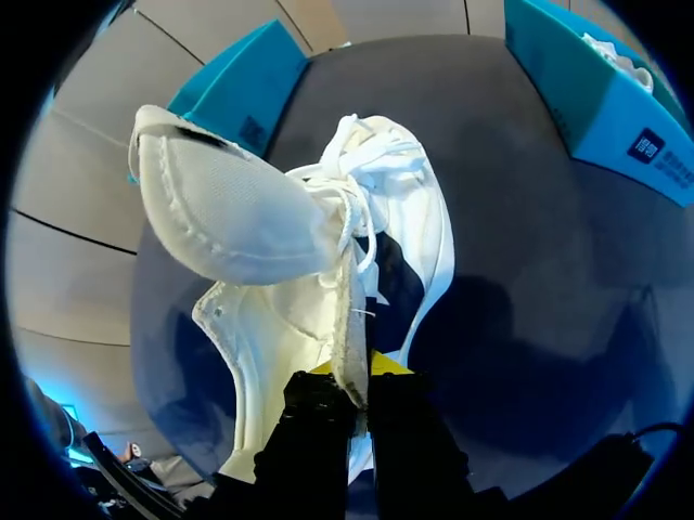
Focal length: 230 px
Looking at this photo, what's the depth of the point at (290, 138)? 28.2 centimeters
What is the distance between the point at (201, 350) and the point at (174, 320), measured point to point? 11.4 centimeters
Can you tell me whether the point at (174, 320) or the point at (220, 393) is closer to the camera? the point at (220, 393)
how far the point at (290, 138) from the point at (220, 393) 38.3 centimeters
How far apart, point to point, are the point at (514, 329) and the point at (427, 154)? 18.9 centimeters
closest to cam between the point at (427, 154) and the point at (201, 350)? the point at (427, 154)
